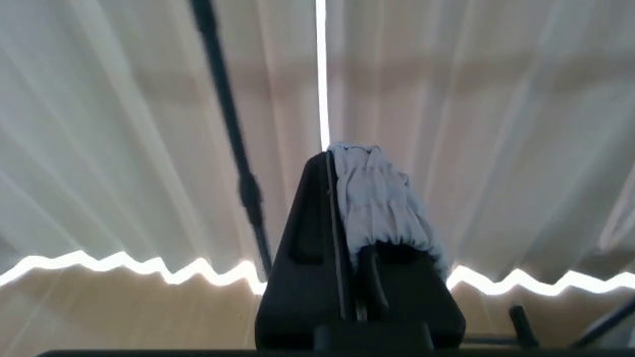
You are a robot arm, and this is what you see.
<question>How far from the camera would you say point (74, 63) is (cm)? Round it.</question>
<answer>about 60 cm</answer>
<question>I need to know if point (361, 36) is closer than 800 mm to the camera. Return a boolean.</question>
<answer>true</answer>
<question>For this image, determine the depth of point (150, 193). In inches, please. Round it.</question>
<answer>about 33 in</answer>
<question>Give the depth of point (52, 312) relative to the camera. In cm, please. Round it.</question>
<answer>about 115 cm</answer>
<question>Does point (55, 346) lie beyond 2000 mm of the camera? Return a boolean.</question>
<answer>false</answer>
